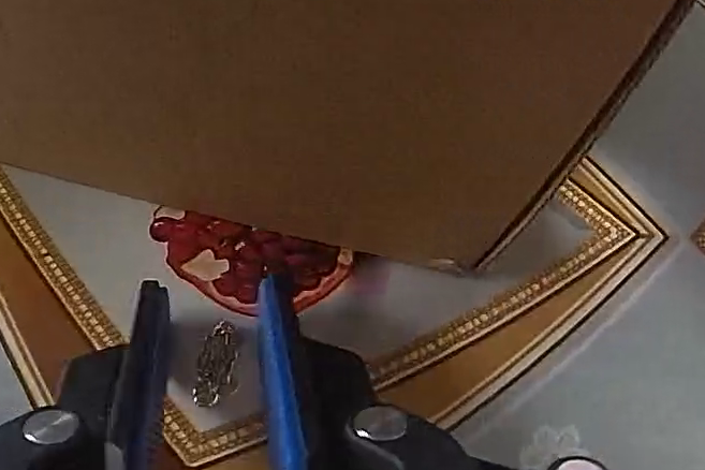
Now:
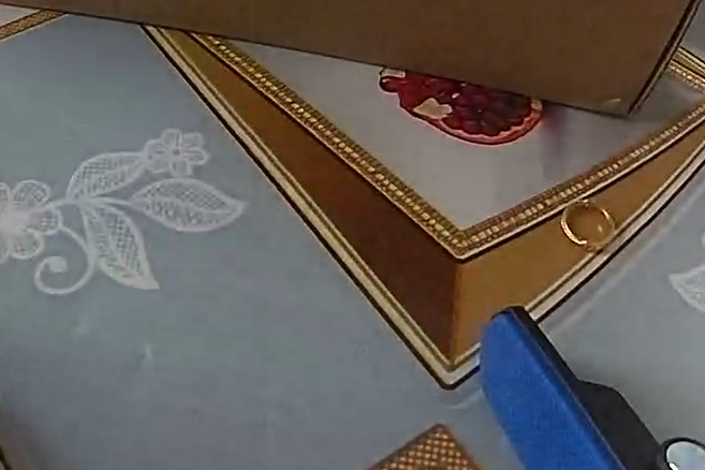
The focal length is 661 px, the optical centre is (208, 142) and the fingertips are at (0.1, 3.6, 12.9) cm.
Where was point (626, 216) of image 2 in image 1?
[429, 415]
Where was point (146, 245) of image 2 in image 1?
out of view
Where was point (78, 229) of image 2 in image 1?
out of view
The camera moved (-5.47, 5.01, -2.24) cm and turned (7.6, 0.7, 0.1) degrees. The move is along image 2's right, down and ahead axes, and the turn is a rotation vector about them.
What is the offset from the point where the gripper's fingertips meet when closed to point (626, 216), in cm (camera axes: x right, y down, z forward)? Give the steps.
Match in image 1: (429, 415)
Lens distortion: significant, but it mostly cancels in the depth
Without the rotation = (429, 415) rotated by (-7.6, -0.7, -0.1) degrees = (435, 522)
Parallax in y = 522 - 216 = 306 px
Pixels from centre = 522 - 142 = 380 px
Depth = (focal length * move down - pixels from centre * move ahead) / parallax = (661 * 5.01 - 380 * (-2.24)) / 306 = (3311.61 - (-851.2)) / 306 = 4162.81 / 306 = 13.6 cm
Right of the camera: about 10.1 cm
Down from the camera: about 1.8 cm
From the fingertips = (right, down, depth) - fingertips = (10.1, 1.8, 13.6) - (0.1, 3.6, 12.9) = (10.0, -1.8, 0.7) cm
Between the fingers? no
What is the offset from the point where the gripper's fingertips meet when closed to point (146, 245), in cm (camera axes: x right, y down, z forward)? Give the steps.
Match in image 1: out of view, so can't triangulate
Depth: about 13.0 cm
Right of the camera = (x - centre x) * depth / focal length = (146 - 208) * 13.0 / 661 = -1.2 cm
Down from the camera = (y - centre y) * depth / focal length = (245 - 142) * 13.0 / 661 = 2.0 cm
From the fingertips = (right, down, depth) - fingertips = (-1.2, 2.0, 13.0) - (0.1, 3.6, 12.9) = (-1.3, -1.6, 0.1) cm
Between the fingers? maybe
